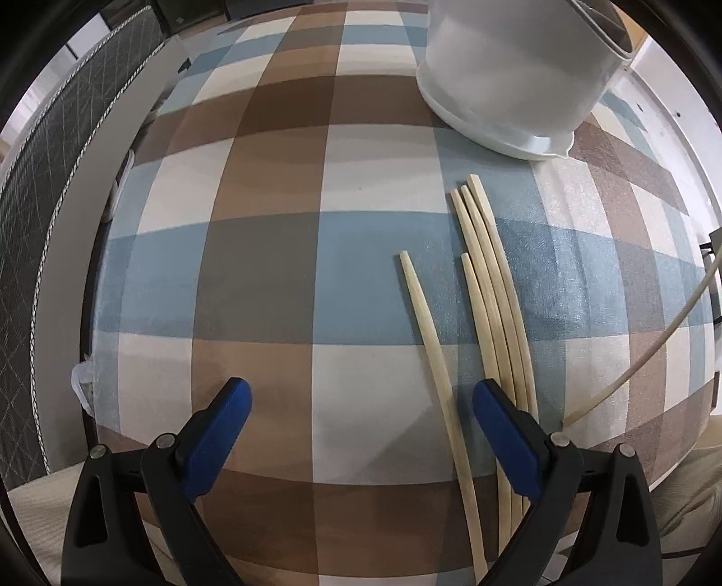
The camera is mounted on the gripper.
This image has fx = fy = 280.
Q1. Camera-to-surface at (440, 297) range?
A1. Approximately 4.7 in.

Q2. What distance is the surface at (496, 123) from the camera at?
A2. Approximately 4.3 in.

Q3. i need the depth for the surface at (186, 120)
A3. Approximately 5.9 in.

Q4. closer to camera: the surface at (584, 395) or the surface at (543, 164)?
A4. The surface at (584, 395).

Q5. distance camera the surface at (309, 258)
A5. Approximately 4.9 in.

